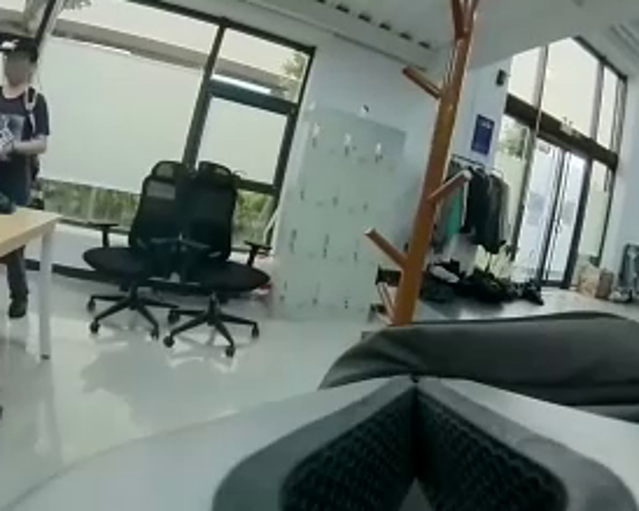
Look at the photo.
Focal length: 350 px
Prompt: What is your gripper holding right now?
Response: Your gripper doesn't appear to be holding anything.

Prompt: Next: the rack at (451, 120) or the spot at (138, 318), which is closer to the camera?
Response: rack at (451, 120)

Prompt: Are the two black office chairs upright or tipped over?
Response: Upright

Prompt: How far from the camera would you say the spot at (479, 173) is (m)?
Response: 3.34

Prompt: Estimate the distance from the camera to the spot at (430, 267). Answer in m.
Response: 3.52

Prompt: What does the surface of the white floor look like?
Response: Smooth, glossy and reflective

